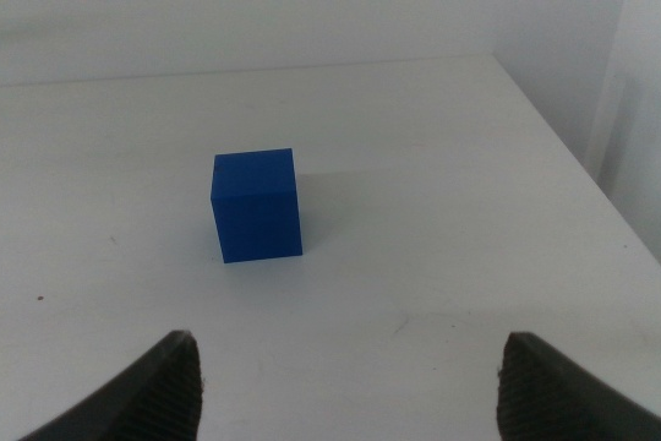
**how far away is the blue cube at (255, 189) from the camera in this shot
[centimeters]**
32.7 cm

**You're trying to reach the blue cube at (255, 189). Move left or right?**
left

